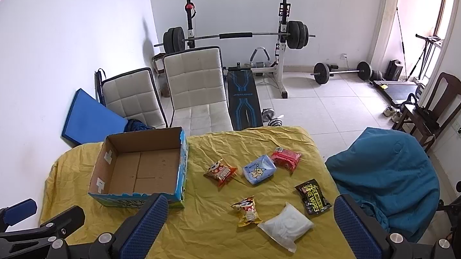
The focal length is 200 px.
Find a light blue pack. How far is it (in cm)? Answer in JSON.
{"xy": [259, 169], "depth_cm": 61.8}
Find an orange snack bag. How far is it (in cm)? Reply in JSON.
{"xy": [220, 171], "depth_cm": 61.3}
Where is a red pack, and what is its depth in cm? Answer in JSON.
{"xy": [285, 159], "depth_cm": 64.3}
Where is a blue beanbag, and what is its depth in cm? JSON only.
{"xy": [384, 180], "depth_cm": 60.2}
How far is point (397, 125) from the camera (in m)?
1.64
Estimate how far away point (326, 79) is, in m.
2.17
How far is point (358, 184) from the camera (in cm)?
66.0
